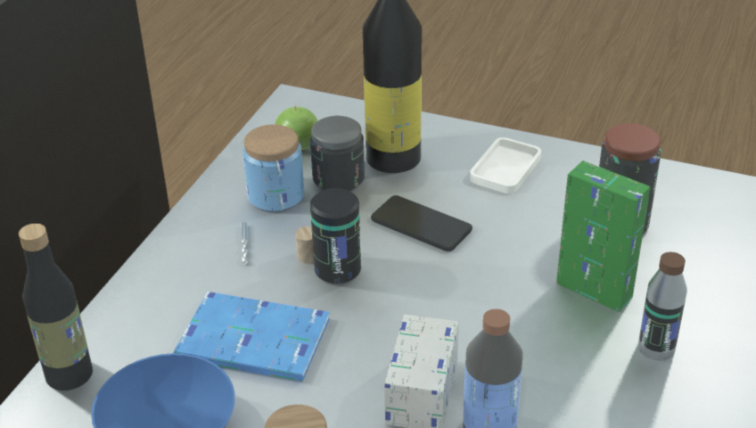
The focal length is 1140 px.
Q: distance between the bottle located at [492, 374] and point [600, 392], in m? Answer in a sentence. -> They're about 0.21 meters apart.
From where this photo was taken, how far away is the jar located at [337, 153], in m? Answer in a sentence. -> I'd say 1.70 meters.
Is the box located at [602, 234] in front of the bottle located at [492, 374], as seen from the camera? -> no
